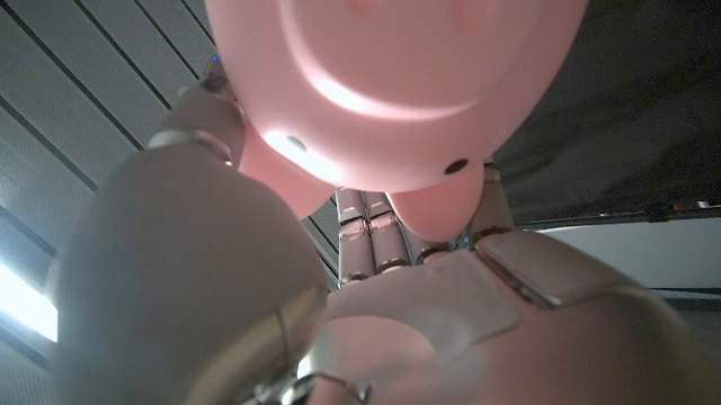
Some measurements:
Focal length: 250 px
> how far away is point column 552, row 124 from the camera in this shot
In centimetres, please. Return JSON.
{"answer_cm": 62.4}
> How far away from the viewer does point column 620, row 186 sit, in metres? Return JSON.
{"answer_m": 0.640}
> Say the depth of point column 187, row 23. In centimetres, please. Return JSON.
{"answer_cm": 104.4}
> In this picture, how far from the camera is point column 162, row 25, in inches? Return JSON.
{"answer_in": 39.5}
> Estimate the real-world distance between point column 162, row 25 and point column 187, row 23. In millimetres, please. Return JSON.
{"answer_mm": 90}
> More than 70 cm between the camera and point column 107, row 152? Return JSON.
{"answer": true}
